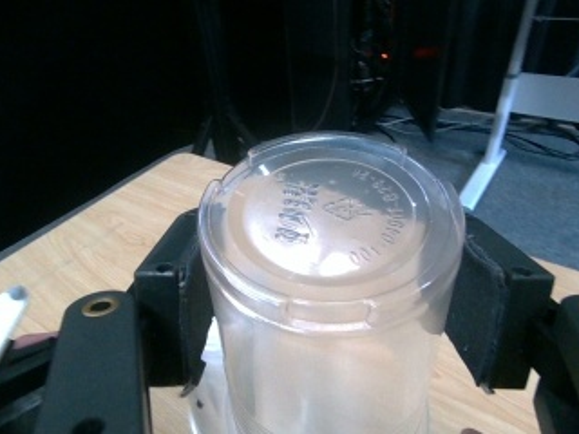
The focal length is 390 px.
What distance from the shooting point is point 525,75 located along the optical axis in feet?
4.554

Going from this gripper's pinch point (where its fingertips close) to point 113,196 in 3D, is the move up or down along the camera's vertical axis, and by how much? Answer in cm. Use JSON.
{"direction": "up", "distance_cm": 3.8}

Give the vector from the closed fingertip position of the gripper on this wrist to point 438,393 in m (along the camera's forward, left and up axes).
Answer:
(0.208, -0.114, -0.137)

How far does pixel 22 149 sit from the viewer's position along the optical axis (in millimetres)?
984

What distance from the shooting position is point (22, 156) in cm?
99.0

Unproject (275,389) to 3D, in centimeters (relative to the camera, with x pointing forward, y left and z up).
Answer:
(7.9, 0.3, -3.5)

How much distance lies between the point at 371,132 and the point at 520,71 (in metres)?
0.703

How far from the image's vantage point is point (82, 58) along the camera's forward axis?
1062mm

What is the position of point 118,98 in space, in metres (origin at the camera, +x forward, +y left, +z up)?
(1.198, 0.527, 0.365)

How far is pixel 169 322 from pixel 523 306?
65 millimetres

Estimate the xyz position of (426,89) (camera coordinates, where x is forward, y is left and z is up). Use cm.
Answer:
(163.8, -56.7, 53.0)

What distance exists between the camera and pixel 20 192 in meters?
1.010

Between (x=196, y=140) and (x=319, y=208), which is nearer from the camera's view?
(x=319, y=208)

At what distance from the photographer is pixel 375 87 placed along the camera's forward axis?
1.865 m

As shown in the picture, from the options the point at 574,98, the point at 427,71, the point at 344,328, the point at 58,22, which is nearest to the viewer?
the point at 344,328

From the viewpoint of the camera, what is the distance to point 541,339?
6.9cm

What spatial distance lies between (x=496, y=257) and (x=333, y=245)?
0.102 feet

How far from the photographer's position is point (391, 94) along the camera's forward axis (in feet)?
6.577

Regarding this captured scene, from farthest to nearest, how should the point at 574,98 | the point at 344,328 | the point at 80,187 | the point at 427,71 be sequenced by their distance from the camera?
the point at 427,71 → the point at 574,98 → the point at 80,187 → the point at 344,328

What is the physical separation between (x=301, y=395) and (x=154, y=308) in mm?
33

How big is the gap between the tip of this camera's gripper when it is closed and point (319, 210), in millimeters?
32

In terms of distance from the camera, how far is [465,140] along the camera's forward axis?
1.856 m

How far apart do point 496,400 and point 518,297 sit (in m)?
0.301

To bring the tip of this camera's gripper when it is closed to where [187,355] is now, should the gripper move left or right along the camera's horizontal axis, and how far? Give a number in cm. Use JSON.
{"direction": "left", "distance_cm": 2.7}

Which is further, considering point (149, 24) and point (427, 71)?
point (427, 71)

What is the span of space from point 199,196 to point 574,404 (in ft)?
1.789
